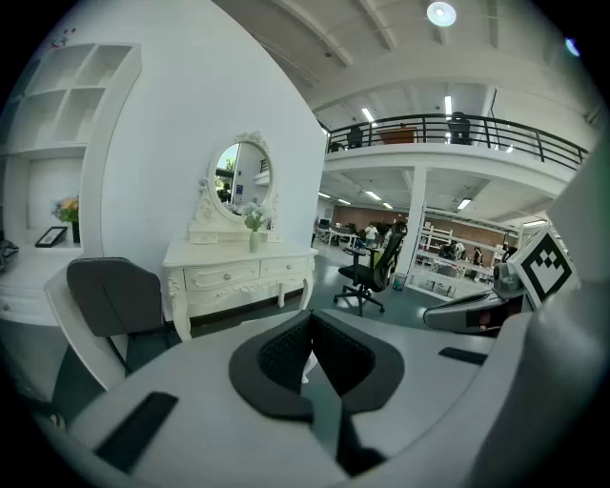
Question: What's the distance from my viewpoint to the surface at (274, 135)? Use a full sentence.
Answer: From where the picture was taken, the surface at (274, 135) is about 1.021 m away.

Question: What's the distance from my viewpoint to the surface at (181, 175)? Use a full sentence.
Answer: From where the picture was taken, the surface at (181, 175) is about 0.672 m away.

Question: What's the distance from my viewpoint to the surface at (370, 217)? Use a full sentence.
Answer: From where the picture was taken, the surface at (370, 217) is about 5.598 m away.

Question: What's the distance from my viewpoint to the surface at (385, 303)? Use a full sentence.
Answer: From where the picture was taken, the surface at (385, 303) is about 1.876 m away.

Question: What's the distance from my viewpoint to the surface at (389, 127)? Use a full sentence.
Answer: From where the picture was taken, the surface at (389, 127) is about 2.483 m away.

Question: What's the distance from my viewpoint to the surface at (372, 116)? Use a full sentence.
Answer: From where the picture was taken, the surface at (372, 116) is about 3.310 m away.

